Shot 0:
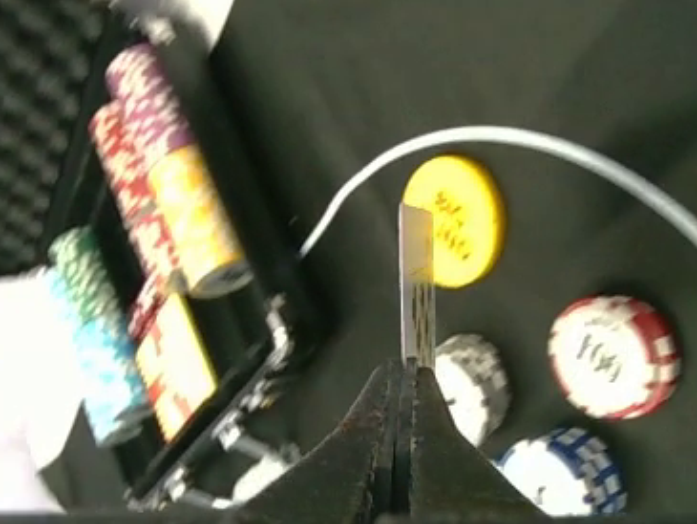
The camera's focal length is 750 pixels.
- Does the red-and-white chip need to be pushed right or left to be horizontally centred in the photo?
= left
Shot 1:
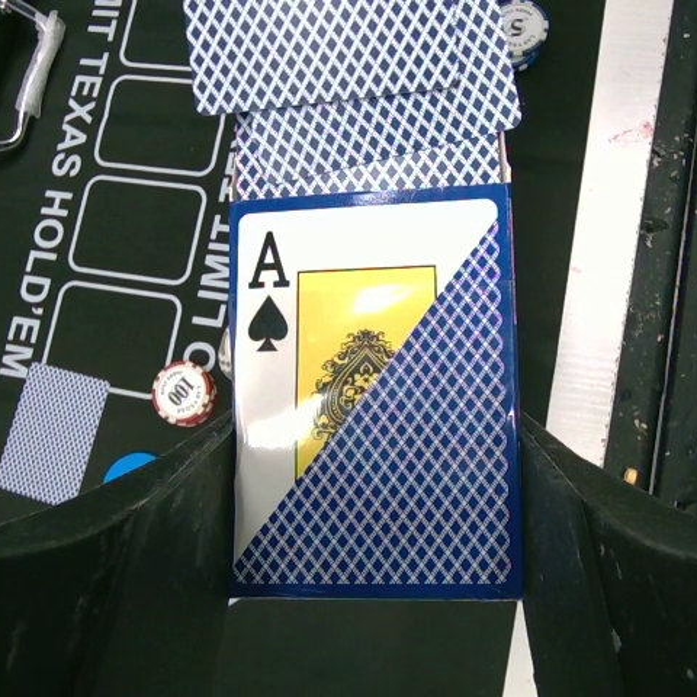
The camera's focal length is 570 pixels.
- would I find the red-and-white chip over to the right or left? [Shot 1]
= left
